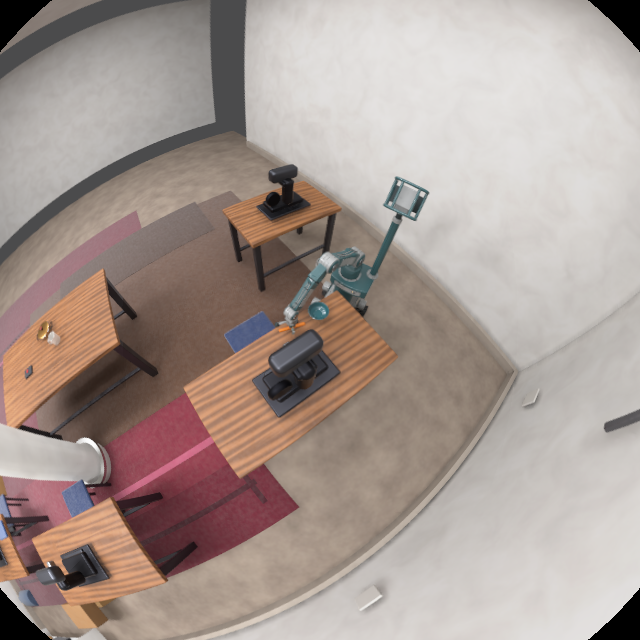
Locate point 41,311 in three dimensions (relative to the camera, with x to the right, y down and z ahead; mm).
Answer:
(-4201, -128, 2102)

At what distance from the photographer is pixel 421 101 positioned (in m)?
1.656

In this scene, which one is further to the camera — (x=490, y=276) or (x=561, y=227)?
(x=490, y=276)

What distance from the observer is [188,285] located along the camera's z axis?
2.577 metres

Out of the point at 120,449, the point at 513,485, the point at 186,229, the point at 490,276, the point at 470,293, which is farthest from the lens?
the point at 186,229

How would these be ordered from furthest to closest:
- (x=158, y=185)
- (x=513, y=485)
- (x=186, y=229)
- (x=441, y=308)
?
1. (x=158, y=185)
2. (x=186, y=229)
3. (x=441, y=308)
4. (x=513, y=485)

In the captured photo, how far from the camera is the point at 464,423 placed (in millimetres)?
2145

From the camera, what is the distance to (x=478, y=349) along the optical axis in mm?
2593

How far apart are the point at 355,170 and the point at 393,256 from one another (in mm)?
1274

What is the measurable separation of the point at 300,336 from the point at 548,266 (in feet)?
7.534

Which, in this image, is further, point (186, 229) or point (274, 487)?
point (186, 229)

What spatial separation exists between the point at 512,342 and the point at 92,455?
14.738 feet

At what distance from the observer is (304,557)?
1436mm

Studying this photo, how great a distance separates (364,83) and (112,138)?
6656mm

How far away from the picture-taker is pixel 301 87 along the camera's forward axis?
2.558 meters

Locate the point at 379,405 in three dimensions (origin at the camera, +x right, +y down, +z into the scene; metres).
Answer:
(0.549, 0.788, 2.187)

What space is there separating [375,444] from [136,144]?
336.55 inches

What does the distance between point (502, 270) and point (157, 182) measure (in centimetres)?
570.7

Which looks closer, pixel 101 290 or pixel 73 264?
pixel 101 290

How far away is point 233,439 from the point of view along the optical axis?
125.1 centimetres

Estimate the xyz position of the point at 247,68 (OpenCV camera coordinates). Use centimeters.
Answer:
(-139.1, -482.7, 294.9)

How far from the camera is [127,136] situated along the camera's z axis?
4.065 metres

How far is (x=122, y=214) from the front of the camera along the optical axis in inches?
125.00
